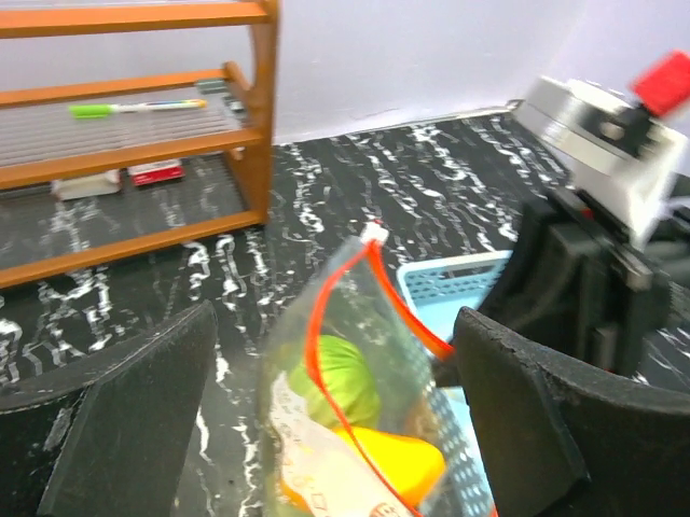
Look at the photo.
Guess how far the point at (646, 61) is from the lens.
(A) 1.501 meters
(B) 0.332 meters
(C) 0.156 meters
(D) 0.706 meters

D

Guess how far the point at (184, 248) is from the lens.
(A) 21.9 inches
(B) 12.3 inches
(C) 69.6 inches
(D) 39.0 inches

A

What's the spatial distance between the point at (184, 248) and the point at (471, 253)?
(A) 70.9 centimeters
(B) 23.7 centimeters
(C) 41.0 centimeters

C

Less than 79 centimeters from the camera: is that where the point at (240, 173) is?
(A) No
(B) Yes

B

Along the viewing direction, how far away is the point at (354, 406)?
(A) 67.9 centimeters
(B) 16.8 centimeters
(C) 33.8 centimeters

C

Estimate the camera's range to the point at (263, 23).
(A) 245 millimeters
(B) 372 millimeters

B

